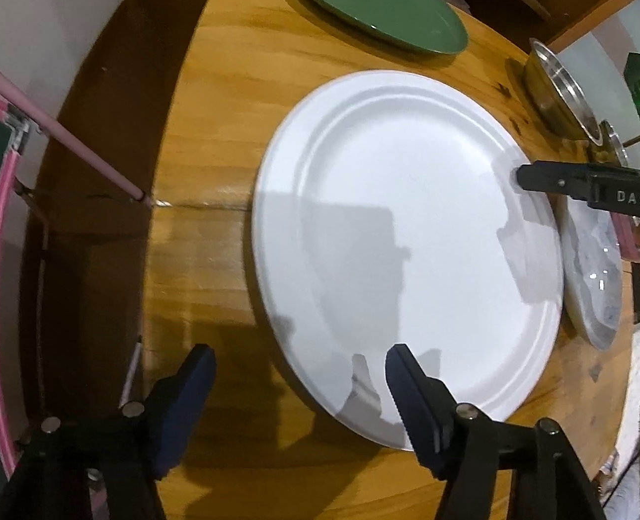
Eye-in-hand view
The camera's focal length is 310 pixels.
Distance from camera: which is greater, the spot at (x=193, y=461) or the large white plate located at (x=409, y=253)? Answer in a sentence.

Of the pair the spot at (x=193, y=461) and the large white plate located at (x=409, y=253), the one farther out is the large white plate located at (x=409, y=253).

Am I right that the spot at (x=107, y=76) is closer to the camera than the round wooden table located at (x=220, y=133), or not?

Nope.

How far off is the spot at (x=435, y=355) from whoever took this picture? Round it. Answer in a sentence.

The photo places the spot at (x=435, y=355) at a depth of 16 cm.

How far back from the lens is the spot at (x=212, y=437)? Round it. Answer in a sentence.

In this image, the depth of the spot at (x=212, y=437) is roughly 12 cm.

is the spot at (x=163, y=454) behind the spot at (x=360, y=13) depth-wise

Nope.

In this picture, how far from the camera is the spot at (x=513, y=68)? Round it. Answer in a sentence.

From the look of it, the spot at (x=513, y=68) is 27 cm from the camera.

The large white plate located at (x=409, y=253) from the round wooden table located at (x=220, y=133), distance? Round it. Answer in a sentence.

Measured in 3D, the distance from the large white plate located at (x=409, y=253) to the round wooden table located at (x=220, y=133) is 12 cm.

